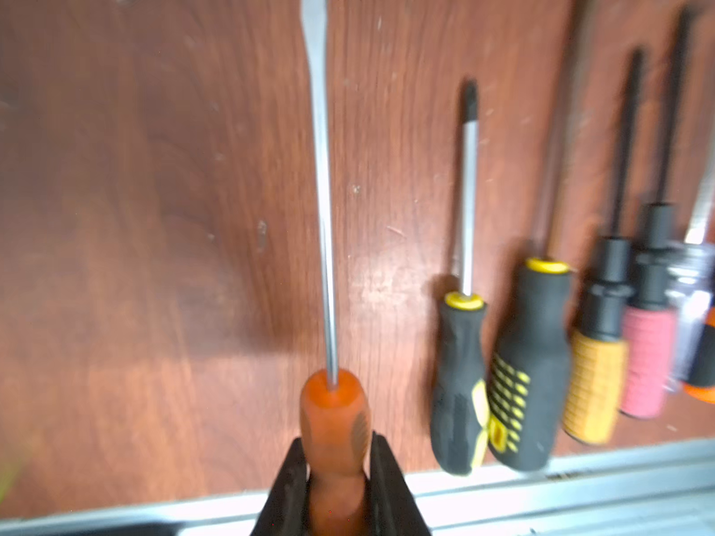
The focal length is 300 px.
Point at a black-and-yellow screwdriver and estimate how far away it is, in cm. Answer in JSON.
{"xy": [459, 412], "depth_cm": 12.9}
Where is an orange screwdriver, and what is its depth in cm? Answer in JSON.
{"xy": [334, 483], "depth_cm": 7.6}
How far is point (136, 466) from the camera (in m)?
0.143
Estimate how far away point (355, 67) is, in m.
0.101
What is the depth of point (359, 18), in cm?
9.6
